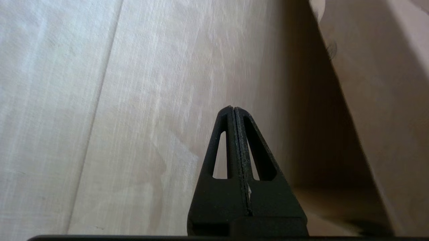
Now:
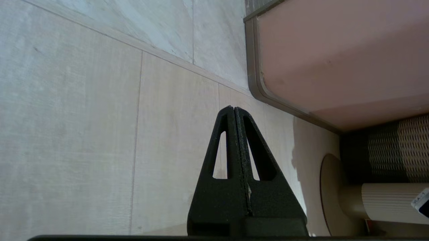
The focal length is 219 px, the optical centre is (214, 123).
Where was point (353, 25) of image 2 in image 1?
out of view
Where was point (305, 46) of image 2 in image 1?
out of view
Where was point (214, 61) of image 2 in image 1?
out of view
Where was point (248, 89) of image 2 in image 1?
out of view
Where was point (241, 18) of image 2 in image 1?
out of view
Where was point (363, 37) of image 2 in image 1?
out of view
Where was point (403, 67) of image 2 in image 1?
out of view
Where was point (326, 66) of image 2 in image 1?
out of view
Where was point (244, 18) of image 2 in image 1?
out of view
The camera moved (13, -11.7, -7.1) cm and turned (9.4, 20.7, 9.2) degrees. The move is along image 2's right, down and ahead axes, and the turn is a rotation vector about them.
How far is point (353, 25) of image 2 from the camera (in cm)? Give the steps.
Same point in image 1: out of view, so can't triangulate
Depth ~ 33.4 cm
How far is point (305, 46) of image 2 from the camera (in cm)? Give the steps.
Same point in image 1: out of view, so can't triangulate
Depth ~ 38.4 cm
